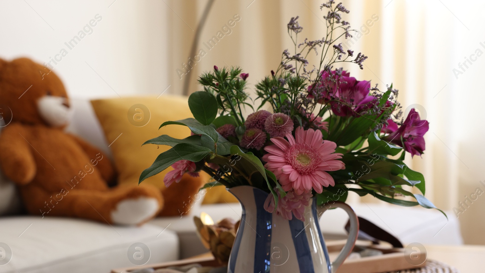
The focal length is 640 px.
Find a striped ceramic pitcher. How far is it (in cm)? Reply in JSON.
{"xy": [282, 261], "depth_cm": 79.6}
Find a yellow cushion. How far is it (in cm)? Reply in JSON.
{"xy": [143, 128], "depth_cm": 167.8}
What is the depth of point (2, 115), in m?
1.527
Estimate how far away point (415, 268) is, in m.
1.022
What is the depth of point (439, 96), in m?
1.956
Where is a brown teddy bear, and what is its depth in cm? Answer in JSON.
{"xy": [58, 152], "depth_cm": 153.0}
